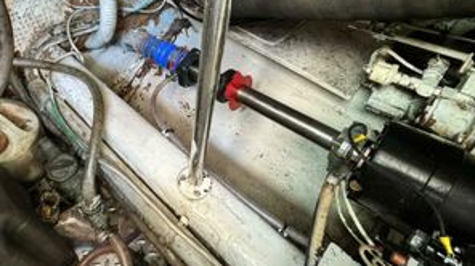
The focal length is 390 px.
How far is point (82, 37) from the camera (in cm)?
130.1
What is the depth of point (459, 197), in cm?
58.0
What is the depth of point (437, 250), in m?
0.499
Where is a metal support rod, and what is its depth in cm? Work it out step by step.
Pixel: (289, 117)
Edge pixels: (238, 92), (334, 141)
Apparent span = √((334 − 238)² + (141 − 92)²) = 108 px
Physical span ≈ 22.4 cm
Distance = focal length × physical span / apparent span = 390 × 22.4 / 108 = 80.9 cm
